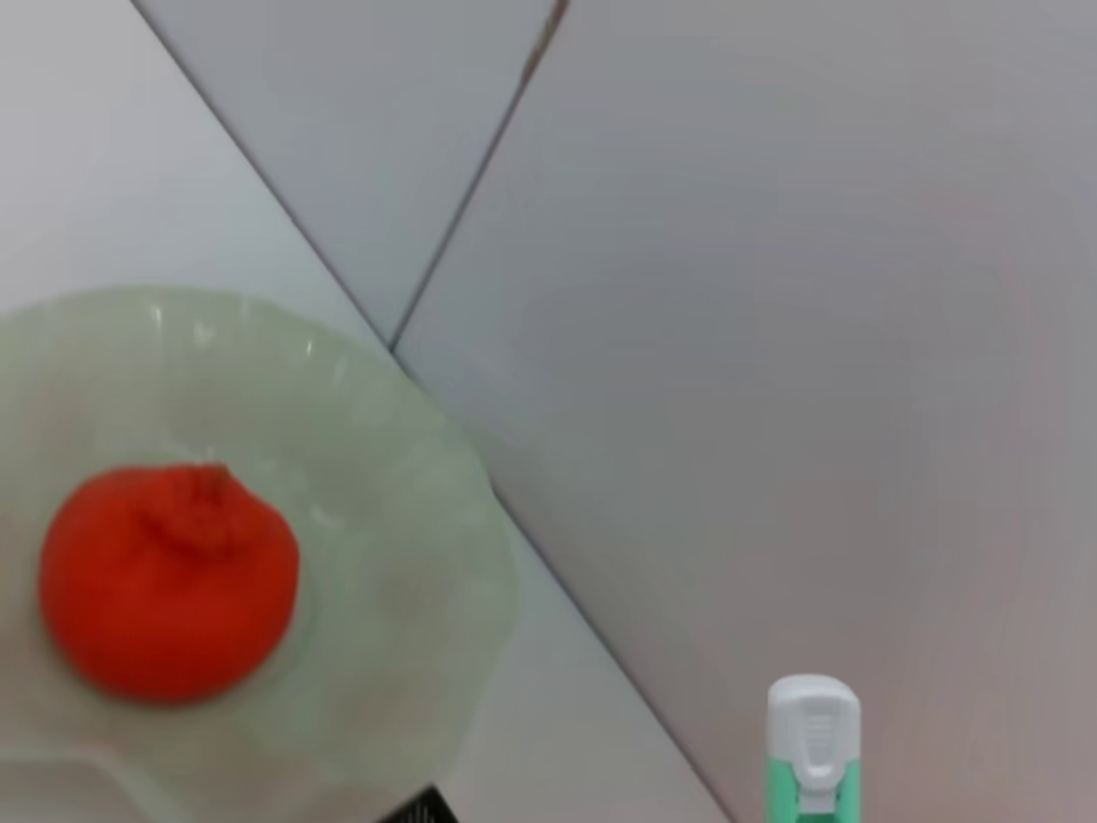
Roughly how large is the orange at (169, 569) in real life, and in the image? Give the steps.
True size ≈ 7.9 cm
Endpoints: (169, 467), (169, 703)
Apparent size = 703 − 467 = 236 px
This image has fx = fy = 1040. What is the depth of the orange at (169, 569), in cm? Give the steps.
Distance = focal length × true size ÷ apparent size = 1040 × 7.9 ÷ 236 = 34.8 cm
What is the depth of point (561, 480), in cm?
47.0
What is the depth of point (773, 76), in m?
0.356
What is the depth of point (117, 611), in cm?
33.2
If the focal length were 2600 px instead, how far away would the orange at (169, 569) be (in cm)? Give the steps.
Distance = focal length × true size ÷ apparent size = 2600 × 7.9 ÷ 236 = 87.0 cm
